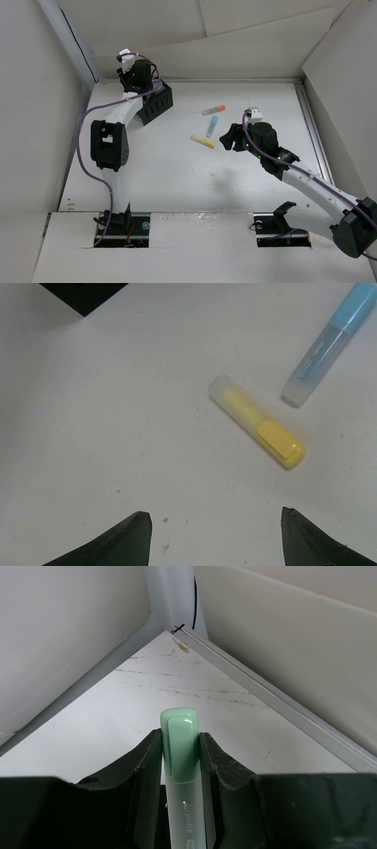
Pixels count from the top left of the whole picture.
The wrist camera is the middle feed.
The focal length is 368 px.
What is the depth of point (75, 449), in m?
0.436
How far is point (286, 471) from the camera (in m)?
0.324
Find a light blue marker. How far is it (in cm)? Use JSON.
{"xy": [329, 343], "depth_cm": 31.6}
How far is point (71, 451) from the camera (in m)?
0.439
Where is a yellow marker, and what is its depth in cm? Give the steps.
Location: (258, 420)
Edge pixels: (247, 431), (265, 412)
Apparent size = √((265 − 247)² + (431 − 412)²) = 26 px
Real size ≈ 2.3 cm
Depth = focal length × real size / apparent size = 368 × 2.3 / 26 = 32.6 cm
